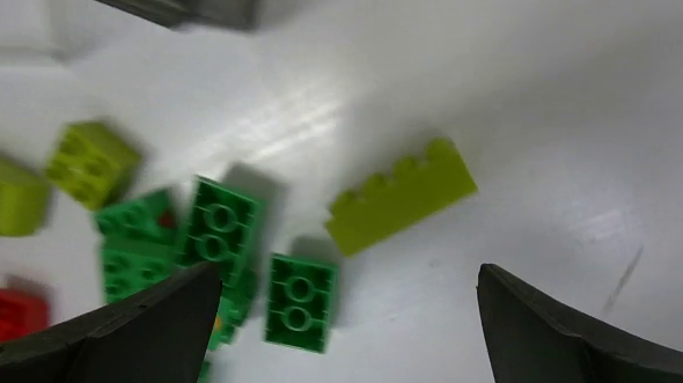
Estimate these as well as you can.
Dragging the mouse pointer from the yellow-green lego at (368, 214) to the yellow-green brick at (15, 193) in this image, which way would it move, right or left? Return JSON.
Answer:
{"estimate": "left"}
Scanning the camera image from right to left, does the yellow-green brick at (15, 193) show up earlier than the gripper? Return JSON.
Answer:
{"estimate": "no"}
